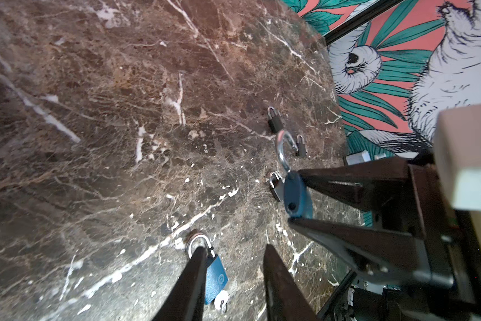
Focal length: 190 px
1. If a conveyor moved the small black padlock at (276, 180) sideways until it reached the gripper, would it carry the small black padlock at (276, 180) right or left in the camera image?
left
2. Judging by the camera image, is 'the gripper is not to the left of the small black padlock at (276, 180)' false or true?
false
